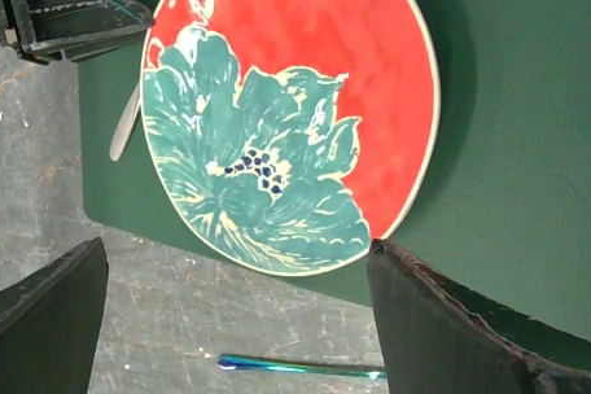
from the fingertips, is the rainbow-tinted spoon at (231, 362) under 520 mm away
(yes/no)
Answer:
yes
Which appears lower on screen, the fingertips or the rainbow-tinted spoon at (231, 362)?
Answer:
the rainbow-tinted spoon at (231, 362)
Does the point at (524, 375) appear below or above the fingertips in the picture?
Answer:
below
